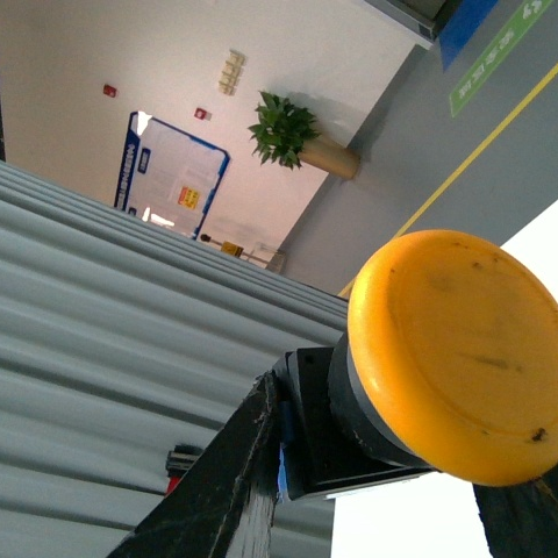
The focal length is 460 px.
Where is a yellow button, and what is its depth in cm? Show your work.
Location: (466, 357)
Endpoints: (384, 246), (550, 468)
Size in the image = √((550 − 384)² + (468 − 246)²) = 277 px
True size ≈ 3.7 cm
Depth = focal length × true size ÷ size in the image = 460 × 3.7 ÷ 277 = 6.1 cm
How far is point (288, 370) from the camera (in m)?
0.098
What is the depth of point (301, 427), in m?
0.092
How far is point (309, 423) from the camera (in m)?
0.090
